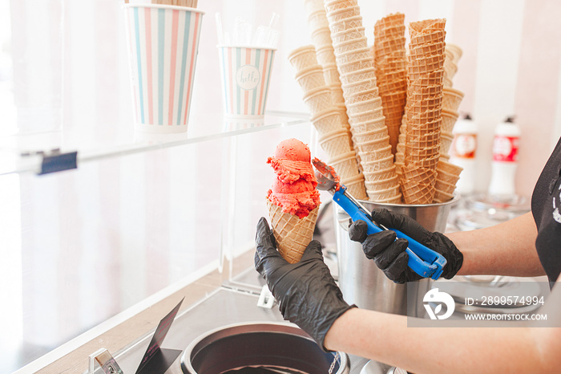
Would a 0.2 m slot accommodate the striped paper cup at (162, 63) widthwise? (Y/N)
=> Y.
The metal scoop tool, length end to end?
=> In the real world, the longest dimension of the metal scoop tool is about 0.219 m.
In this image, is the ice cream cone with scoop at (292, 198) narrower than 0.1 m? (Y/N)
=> Y.
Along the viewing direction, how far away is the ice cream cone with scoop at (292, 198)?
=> The camera is separated from the ice cream cone with scoop at (292, 198) by 0.907 m.
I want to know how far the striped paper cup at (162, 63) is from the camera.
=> The camera is separated from the striped paper cup at (162, 63) by 0.839 m.
